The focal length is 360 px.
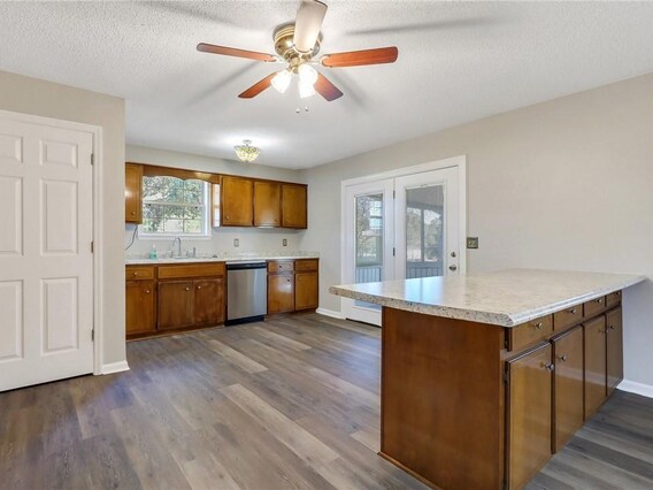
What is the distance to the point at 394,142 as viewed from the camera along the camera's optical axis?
14.5ft

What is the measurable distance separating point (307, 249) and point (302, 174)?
1268 millimetres

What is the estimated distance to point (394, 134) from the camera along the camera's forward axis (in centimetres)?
410

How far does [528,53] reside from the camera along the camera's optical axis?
2380mm

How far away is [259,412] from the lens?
234 centimetres

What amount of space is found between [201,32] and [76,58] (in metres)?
0.98

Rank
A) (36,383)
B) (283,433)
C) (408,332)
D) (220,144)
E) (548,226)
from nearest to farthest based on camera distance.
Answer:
(408,332), (283,433), (36,383), (548,226), (220,144)

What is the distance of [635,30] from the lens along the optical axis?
7.05ft

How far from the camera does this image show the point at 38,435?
2.01 m

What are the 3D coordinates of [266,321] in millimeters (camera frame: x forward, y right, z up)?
(5022, -851, -1071)

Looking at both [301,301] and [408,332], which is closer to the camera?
[408,332]

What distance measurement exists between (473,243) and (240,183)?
3275 mm

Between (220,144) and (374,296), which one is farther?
(220,144)

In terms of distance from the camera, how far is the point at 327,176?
18.3 feet

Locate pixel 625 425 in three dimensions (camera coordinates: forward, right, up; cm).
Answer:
(228, 184, -111)

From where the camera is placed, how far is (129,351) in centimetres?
360

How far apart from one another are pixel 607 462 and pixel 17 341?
3.82m

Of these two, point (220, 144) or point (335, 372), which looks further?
point (220, 144)

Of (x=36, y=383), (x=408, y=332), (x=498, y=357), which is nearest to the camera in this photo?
(x=498, y=357)

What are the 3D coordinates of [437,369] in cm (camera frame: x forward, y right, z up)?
(164, 50, -56)

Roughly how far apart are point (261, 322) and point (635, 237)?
4037 millimetres

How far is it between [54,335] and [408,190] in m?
3.75

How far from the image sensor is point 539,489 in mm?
1677
